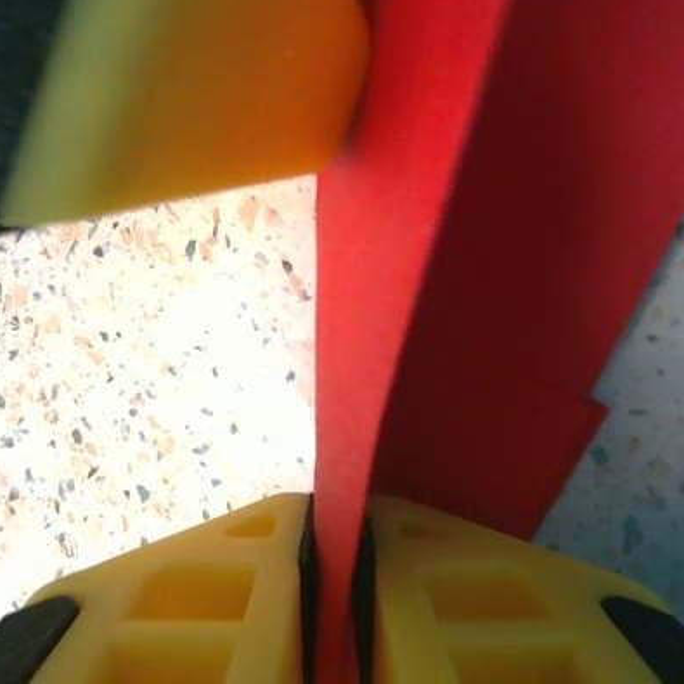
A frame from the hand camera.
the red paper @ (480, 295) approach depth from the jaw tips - 0.5 centimeters
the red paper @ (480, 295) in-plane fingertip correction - 1.7 centimeters right, then 3.3 centimeters up
